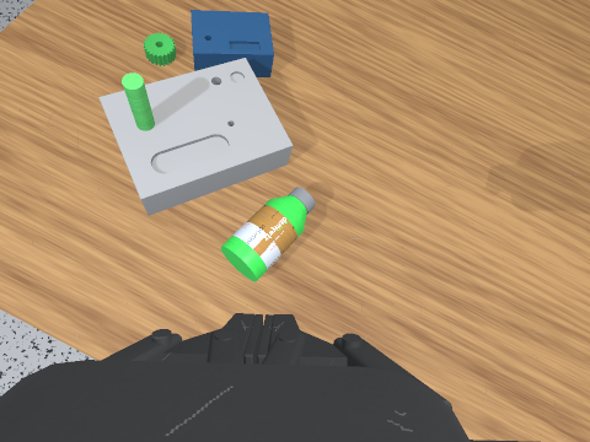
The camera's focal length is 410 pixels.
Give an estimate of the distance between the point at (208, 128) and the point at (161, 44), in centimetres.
approx. 15.5 cm
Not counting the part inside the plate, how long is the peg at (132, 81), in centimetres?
approx. 6.6 cm
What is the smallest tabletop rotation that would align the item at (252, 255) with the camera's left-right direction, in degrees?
approx. 49 deg
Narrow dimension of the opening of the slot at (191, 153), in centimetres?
approx. 2.6 cm
